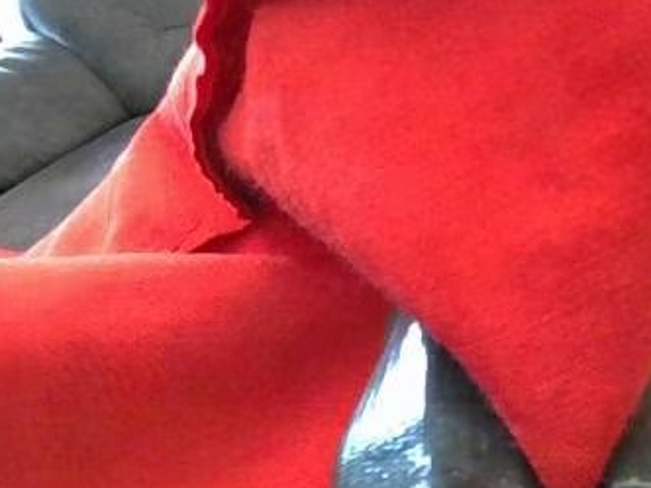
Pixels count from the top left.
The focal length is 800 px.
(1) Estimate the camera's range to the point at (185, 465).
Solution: Roughly 0.086 meters.
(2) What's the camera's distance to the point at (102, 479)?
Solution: Roughly 0.087 meters.
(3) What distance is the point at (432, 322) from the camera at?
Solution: Roughly 0.060 meters.
